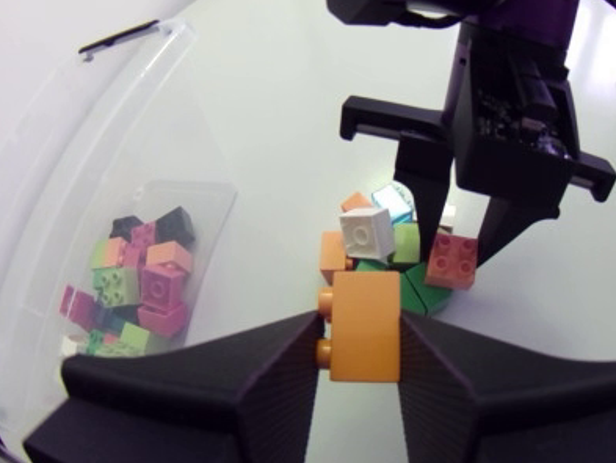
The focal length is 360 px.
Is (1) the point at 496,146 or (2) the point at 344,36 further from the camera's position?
(2) the point at 344,36

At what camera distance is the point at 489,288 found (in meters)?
0.247

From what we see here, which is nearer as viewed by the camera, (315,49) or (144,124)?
(144,124)

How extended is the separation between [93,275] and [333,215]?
203mm

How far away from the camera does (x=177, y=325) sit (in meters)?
0.276

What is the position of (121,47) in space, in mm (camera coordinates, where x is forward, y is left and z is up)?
(238, 160, 148)

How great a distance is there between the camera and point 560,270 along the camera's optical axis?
0.770 ft

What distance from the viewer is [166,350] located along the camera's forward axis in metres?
0.260

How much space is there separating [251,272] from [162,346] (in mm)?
101

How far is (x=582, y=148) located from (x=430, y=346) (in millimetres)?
350

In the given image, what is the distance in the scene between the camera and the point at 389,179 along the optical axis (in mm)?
316

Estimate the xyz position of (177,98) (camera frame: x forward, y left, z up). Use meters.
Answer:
(0.230, 0.095, 0.093)

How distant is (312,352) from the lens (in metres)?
0.093

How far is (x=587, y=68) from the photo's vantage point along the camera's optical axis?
32.7 centimetres

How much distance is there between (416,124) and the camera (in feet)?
0.577

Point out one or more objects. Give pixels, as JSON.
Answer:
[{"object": "clear container", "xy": [27, 203]}]

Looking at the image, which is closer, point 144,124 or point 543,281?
point 144,124

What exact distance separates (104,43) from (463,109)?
286 millimetres
